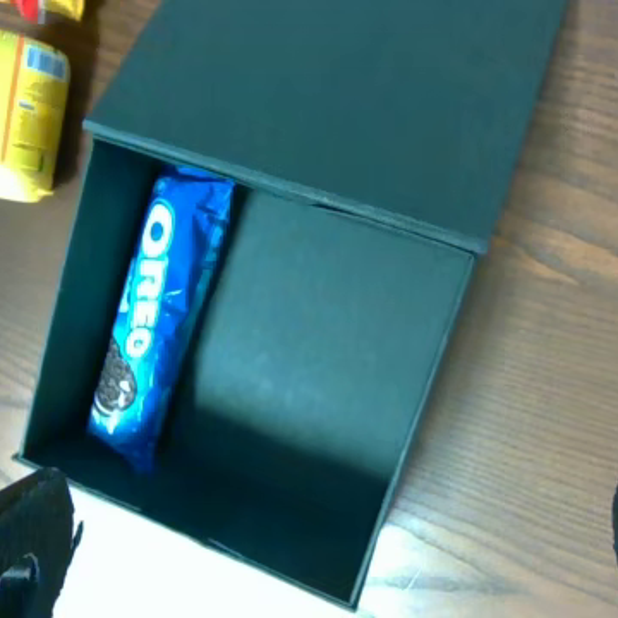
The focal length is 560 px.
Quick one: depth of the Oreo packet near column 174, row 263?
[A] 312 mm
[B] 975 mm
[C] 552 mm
[A] 312 mm
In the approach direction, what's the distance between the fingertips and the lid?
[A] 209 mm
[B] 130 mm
[A] 209 mm
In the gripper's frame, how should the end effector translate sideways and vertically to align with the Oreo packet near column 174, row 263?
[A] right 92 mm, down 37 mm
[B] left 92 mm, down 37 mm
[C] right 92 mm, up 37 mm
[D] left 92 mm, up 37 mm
[B] left 92 mm, down 37 mm
